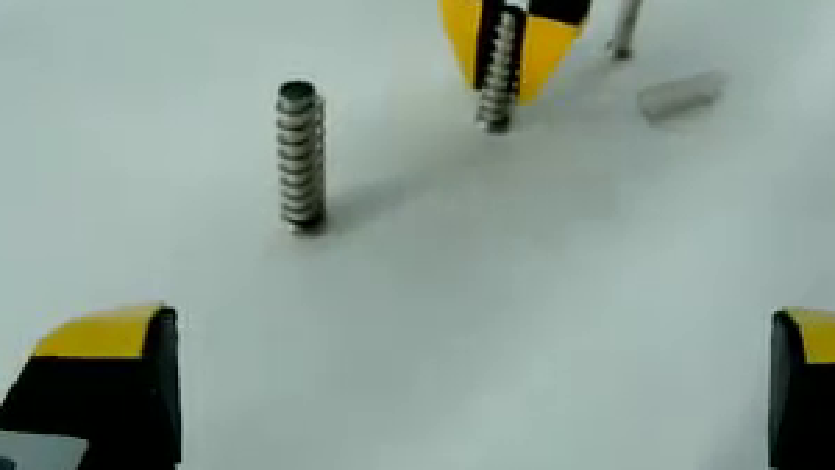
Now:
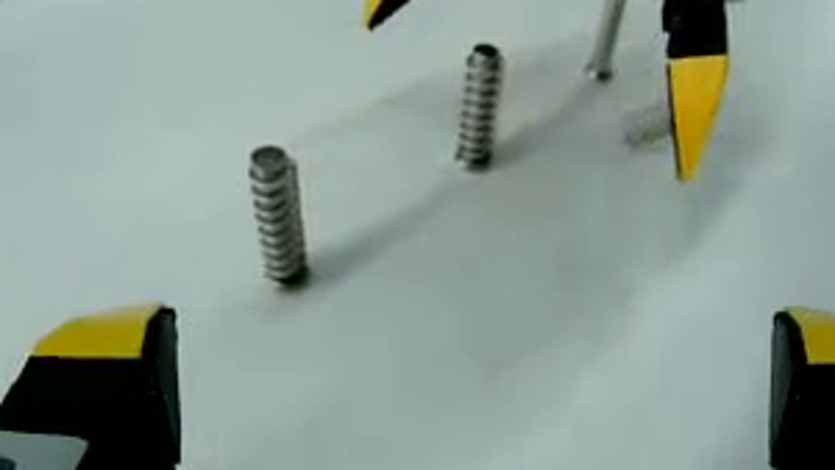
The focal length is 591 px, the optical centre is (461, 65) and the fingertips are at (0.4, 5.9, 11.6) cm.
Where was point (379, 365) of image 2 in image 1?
[393, 316]
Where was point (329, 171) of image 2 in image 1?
[349, 123]
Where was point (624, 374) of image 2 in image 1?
[633, 344]
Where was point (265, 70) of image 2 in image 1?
[287, 29]
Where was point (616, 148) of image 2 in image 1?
[633, 123]
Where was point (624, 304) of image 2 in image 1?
[635, 279]
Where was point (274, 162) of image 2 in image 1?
[301, 97]
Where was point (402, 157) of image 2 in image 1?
[420, 116]
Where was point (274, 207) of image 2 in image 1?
[297, 142]
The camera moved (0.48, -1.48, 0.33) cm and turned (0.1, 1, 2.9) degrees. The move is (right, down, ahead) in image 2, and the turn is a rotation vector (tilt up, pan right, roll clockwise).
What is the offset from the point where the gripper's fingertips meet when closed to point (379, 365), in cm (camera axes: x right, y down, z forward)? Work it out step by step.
Same point in image 1: (393, 316)
Lens distortion: too large to triangulate
Estimated depth ≈ 17.2 cm
Right of the camera ≈ -2.7 cm
Down from the camera ≈ 9.7 cm
Offset = (right, down, depth) − fingertips = (-2.7, 9.7, 17.2) − (0.4, 5.9, 11.6) = (-3.1, 3.8, 5.6) cm
Between the fingers? no
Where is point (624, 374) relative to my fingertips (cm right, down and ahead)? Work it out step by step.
Same point in image 1: (633, 344)
Lens distortion: too large to triangulate
Estimated depth ≈ 17.5 cm
Right of the camera ≈ 5.5 cm
Down from the camera ≈ 10.5 cm
Offset = (right, down, depth) − fingertips = (5.5, 10.5, 17.5) − (0.4, 5.9, 11.6) = (5.1, 4.6, 5.9) cm
Between the fingers? no
